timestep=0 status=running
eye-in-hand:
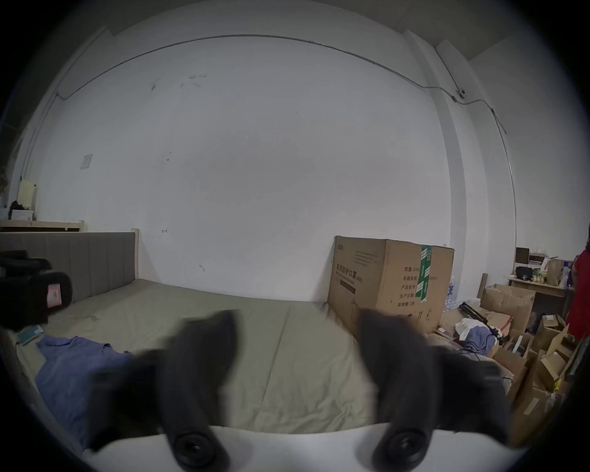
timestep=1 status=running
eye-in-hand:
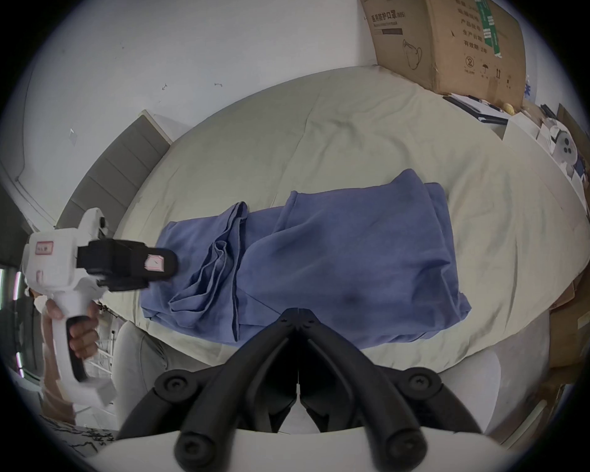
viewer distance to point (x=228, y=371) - 0.05 m.
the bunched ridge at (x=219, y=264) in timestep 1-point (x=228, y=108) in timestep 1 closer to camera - The bunched ridge at (x=219, y=264) in timestep 1.
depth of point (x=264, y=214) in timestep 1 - 0.23 m.
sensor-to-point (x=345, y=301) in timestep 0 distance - 0.96 m.
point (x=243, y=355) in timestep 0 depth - 0.53 m.
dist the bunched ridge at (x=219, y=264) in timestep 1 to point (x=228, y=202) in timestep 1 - 0.14 m.
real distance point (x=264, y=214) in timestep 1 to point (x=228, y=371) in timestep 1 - 0.20 m.
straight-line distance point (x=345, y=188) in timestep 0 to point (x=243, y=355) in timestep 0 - 1.23 m.
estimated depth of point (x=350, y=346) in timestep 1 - 0.06 m.
